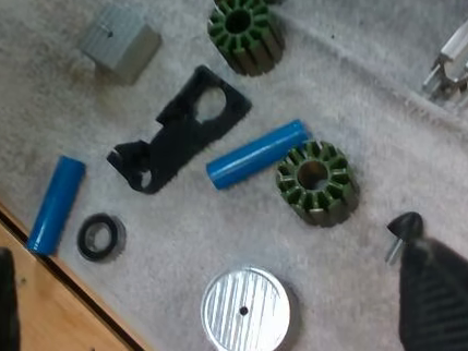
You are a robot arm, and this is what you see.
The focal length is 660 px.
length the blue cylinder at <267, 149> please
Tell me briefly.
6 cm.
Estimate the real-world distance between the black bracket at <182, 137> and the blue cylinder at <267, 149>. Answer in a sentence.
That's roughly 6 cm.
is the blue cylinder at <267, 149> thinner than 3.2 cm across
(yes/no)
yes
